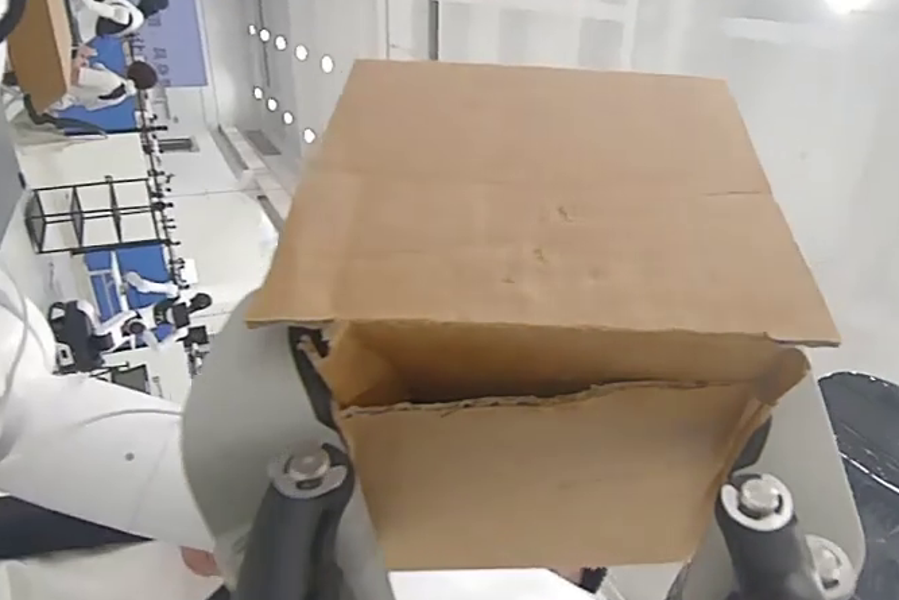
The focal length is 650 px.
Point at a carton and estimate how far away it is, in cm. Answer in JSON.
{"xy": [530, 255], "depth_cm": 10.2}
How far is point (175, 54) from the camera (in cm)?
650.3
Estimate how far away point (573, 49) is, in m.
6.29
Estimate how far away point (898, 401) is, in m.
0.39
